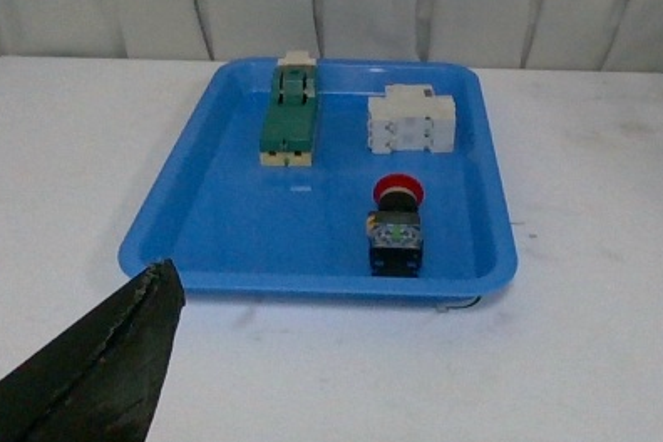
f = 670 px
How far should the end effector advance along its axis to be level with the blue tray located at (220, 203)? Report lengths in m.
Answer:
0.349
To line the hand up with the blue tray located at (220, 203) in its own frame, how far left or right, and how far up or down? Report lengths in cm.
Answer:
left: 13.4 and down: 24.4
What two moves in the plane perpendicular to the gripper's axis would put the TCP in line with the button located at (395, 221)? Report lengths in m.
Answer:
right: 0.003 and down: 0.216
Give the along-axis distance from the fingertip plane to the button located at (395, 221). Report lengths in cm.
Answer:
28.9
